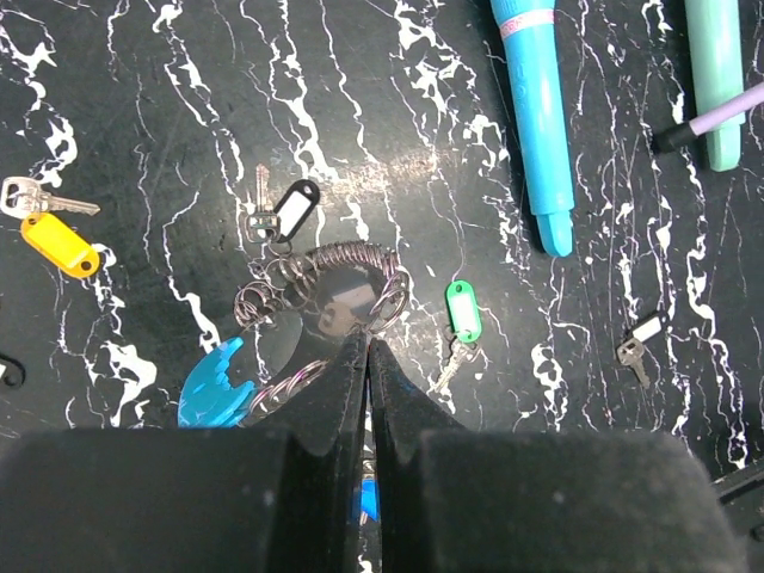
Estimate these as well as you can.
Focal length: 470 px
1. For a two-finger grasp, how wide is the yellow key at pixel 43,229?
Roughly 2.2 cm.
2. What is the longest dimension of the green key at pixel 460,295?
Roughly 5.0 cm.
3. Depth of the bare silver key at pixel 260,229 from the viewer?
Roughly 32.4 cm.
4. hey which is further back, the green key at pixel 460,295 or the yellow key at pixel 43,229
The green key.
5. Is the breadth of the green key at pixel 460,295 smaller than 1 cm? Return a boolean.
False
